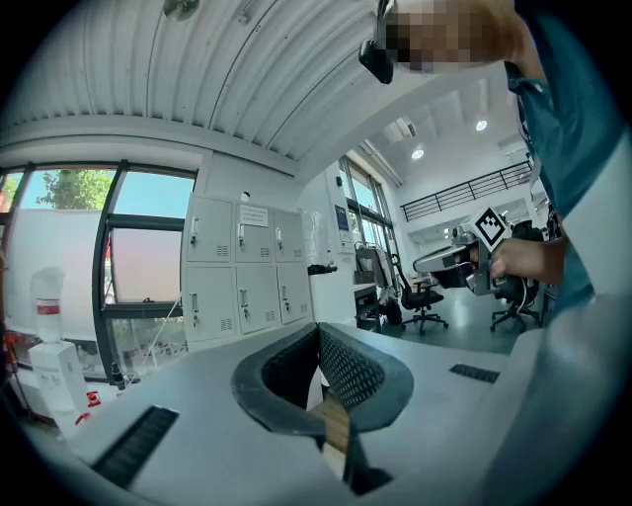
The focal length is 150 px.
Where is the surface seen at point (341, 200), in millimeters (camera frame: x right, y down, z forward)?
(493, -1071, 2898)

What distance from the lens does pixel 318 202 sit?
2.408 metres

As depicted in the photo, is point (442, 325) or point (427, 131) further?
point (427, 131)

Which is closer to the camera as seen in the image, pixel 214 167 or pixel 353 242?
pixel 214 167

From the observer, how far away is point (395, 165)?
18.578 ft

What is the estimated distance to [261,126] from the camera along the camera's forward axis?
1444 millimetres

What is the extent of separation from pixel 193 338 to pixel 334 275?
4.060 feet

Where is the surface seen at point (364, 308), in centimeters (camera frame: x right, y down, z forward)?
(65.5, 76.3, 190.9)

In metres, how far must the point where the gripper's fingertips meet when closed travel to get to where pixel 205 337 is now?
0.989

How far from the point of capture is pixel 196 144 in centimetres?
116.3

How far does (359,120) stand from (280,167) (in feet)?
3.935

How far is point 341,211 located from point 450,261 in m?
2.714

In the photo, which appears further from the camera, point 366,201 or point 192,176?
point 366,201

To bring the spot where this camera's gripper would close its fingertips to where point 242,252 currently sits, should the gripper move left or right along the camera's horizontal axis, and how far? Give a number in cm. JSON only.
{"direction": "left", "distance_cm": 52.4}

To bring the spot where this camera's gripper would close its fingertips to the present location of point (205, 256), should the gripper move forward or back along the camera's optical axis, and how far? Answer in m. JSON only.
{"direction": "forward", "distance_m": 0.692}

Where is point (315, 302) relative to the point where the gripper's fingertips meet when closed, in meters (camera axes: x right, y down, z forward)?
(-0.020, 0.394, 1.182)

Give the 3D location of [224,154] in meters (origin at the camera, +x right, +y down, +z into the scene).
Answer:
(-1.124, -1.202, 1.455)

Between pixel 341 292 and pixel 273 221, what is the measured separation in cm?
94.6

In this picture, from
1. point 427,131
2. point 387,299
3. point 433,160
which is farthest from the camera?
point 433,160

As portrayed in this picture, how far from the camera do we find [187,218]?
2.475 ft

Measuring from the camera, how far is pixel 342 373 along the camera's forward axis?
3.07 inches

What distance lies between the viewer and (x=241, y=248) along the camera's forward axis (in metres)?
0.972

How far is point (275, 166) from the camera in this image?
1.857m

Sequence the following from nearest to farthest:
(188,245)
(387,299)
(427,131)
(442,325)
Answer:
(188,245)
(442,325)
(387,299)
(427,131)

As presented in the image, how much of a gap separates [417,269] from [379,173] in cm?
660.3

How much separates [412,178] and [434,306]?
5833 millimetres

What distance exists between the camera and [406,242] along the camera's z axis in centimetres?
554.6
